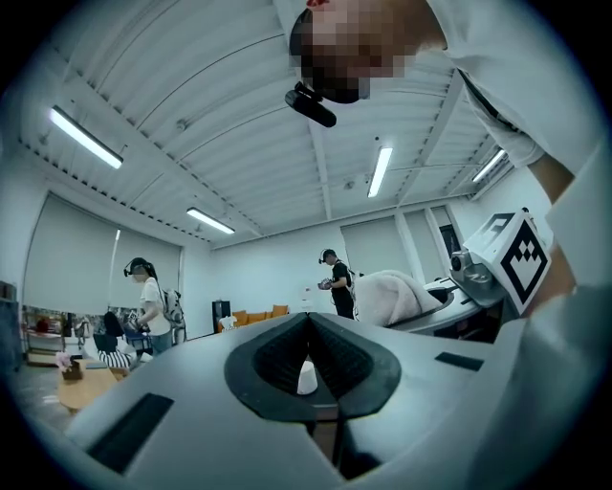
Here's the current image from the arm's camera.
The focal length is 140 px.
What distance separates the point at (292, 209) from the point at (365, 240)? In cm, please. Roughly 217.0 centimetres in a straight line.
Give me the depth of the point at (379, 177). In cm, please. That's 219.4 centimetres.
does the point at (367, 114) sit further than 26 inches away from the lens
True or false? True
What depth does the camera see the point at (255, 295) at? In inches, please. That's 152.6 inches.
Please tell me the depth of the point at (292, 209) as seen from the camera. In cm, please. 344.7 centimetres.
